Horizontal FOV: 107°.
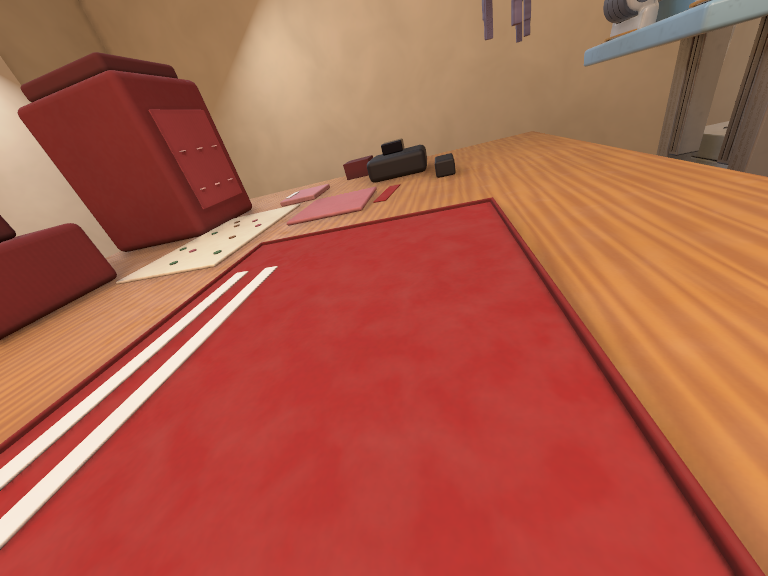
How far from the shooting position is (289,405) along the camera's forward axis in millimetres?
221

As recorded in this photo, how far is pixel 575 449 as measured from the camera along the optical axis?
0.149 m

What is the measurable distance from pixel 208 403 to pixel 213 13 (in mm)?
2981

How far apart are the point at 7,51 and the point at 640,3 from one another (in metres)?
3.239

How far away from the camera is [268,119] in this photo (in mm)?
2388

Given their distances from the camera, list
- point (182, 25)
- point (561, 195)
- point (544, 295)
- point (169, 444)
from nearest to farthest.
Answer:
point (169, 444)
point (544, 295)
point (561, 195)
point (182, 25)

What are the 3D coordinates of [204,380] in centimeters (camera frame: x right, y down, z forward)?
(-17.1, 8.8, 27.2)

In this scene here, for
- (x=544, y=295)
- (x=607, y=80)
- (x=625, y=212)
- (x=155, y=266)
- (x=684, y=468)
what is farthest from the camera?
(x=607, y=80)

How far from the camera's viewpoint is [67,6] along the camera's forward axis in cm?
207.3

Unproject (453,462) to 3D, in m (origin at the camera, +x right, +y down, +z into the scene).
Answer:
(0.038, 0.096, 0.157)

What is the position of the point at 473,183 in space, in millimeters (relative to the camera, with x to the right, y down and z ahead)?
(230, -268, 734)

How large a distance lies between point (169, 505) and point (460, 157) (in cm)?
123.7

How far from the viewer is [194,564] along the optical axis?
0.145 metres

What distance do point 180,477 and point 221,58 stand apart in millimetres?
2991

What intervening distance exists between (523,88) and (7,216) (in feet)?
10.919

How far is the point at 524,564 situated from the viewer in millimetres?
117

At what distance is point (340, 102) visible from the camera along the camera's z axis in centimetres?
225.2

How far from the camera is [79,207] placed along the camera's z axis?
194.6 centimetres

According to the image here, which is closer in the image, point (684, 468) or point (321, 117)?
point (684, 468)

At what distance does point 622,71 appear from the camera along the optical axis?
75.99 inches

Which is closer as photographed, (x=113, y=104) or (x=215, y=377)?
(x=215, y=377)

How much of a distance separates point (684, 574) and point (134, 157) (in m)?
1.258

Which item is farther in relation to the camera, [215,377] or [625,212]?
[625,212]
